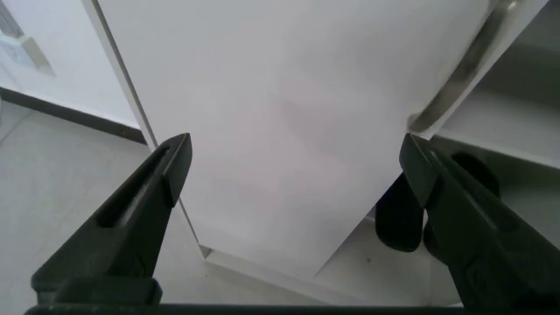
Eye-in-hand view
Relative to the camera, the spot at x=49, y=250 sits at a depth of 0.59 meters.
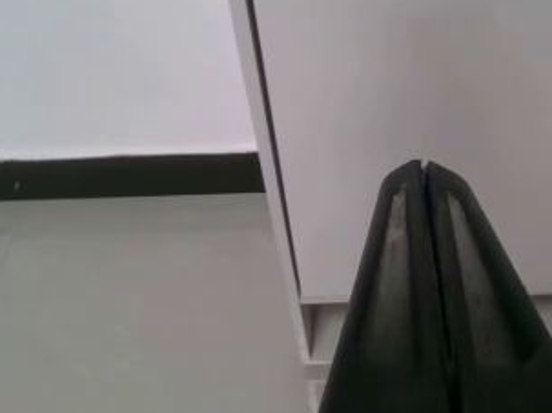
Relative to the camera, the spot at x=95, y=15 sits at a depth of 0.50 meters.
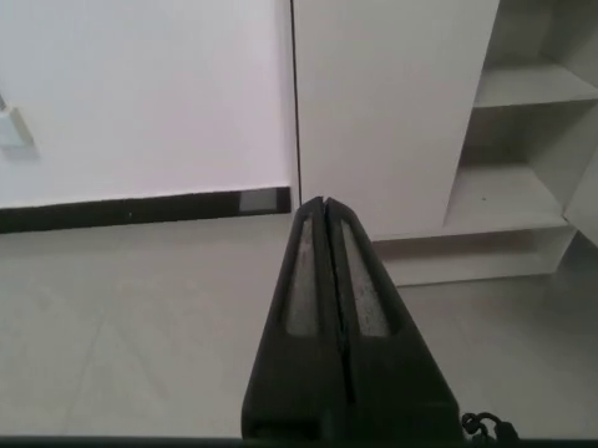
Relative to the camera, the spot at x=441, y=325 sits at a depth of 0.59 meters.
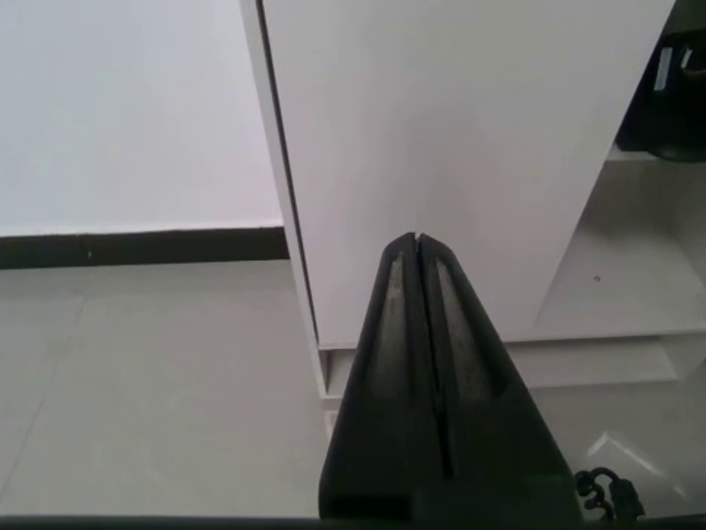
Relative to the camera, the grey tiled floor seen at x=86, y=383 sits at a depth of 0.52 meters.
